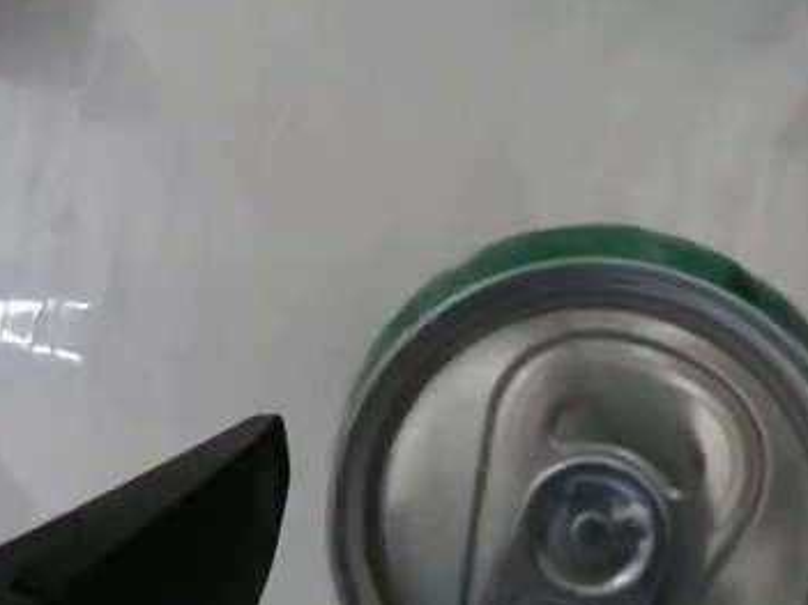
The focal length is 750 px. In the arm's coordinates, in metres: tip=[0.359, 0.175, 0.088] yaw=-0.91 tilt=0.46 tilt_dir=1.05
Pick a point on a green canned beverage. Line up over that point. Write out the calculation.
Green canned beverage: at (608, 521)
Spot straight below the gripper: (557, 460)
Error right in the image ≈ 0.008 m
Error up in the image ≈ -0.003 m
Image right, in the arm's axes = (cos(yaw), sin(yaw)) = (cos(-0.91), sin(-0.91)) = (0.614, -0.790)
Image up, in the arm's axes = (-sin(yaw), cos(yaw)) = (0.790, 0.614)
Move = error right · image right + error up · image up = 0.008 · (0.614, -0.790) + (-0.003) · (0.790, 0.614) = (0.003, -0.008) m
Goal = tip + move = (0.359, 0.175) + (0.003, -0.008) = (0.362, 0.167) m
Length of the move = √(0.003² + (-0.008)²) = 0.009 m
Lined up to begin with (within 0.02 m)? 0.009 < 0.02, so yes
